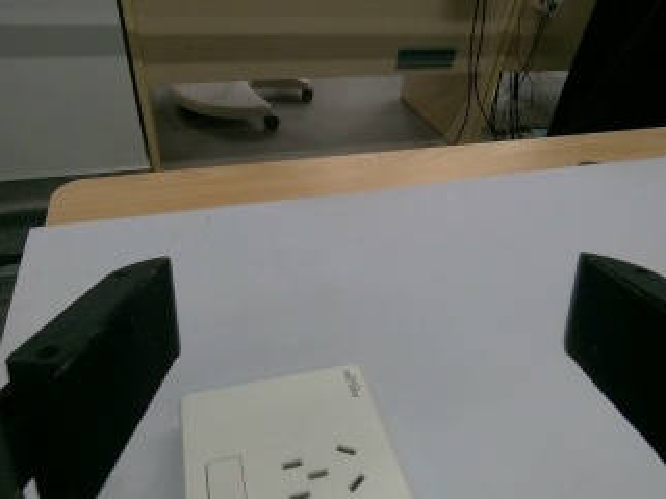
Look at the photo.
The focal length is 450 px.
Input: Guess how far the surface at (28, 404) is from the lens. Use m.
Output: 0.059 m
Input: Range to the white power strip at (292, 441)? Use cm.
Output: 18.9 cm
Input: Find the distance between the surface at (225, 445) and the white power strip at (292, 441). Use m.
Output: 0.028 m
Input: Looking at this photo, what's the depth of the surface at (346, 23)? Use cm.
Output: 133.4 cm
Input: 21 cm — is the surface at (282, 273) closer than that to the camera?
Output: no
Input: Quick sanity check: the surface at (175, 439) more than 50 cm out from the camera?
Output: no
